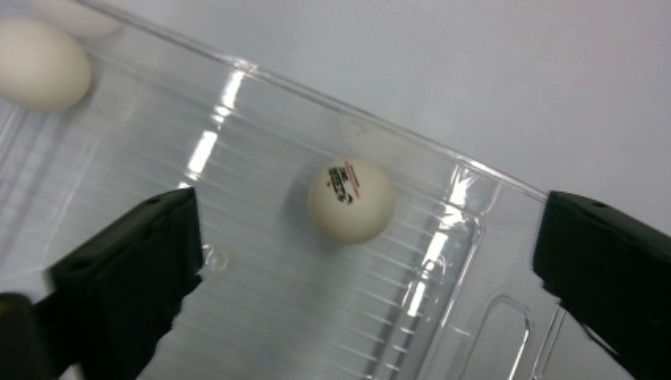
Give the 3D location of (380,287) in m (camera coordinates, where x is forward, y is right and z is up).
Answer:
(0.184, 0.024, -0.052)

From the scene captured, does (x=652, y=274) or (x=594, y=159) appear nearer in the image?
(x=652, y=274)

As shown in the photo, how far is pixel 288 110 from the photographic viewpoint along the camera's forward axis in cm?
18.6

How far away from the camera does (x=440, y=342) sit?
18.6cm

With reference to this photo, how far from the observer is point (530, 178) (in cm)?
19.0

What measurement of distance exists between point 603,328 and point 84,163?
0.221 m

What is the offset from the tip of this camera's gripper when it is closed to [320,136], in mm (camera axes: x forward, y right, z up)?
(72, -18, 36)

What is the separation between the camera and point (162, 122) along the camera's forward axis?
182 mm

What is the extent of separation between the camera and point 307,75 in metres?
0.187

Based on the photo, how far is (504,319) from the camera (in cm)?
18.8

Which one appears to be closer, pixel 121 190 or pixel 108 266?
pixel 108 266

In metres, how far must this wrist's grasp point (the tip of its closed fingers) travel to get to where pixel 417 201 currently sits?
0.081

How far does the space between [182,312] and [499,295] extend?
17.0 centimetres

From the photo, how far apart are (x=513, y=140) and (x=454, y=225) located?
5.8cm

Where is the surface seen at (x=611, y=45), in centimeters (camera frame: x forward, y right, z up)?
(19.4, 15.7, 8.3)

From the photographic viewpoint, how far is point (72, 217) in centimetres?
17.8

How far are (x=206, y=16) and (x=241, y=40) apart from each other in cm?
2.3

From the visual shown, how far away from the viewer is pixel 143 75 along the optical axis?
0.599 ft

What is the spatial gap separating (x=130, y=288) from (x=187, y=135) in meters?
0.134

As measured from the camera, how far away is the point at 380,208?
0.146m

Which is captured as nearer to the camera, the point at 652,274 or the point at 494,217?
the point at 652,274

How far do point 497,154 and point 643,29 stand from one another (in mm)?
112

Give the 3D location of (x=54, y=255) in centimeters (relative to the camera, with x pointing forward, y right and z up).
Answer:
(17.8, -14.6, -3.4)

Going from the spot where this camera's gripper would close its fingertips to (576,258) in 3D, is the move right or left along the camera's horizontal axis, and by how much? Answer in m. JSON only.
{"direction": "right", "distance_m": 0.046}

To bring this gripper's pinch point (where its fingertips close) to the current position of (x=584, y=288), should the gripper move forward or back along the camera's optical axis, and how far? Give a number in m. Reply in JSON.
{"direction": "back", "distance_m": 0.037}
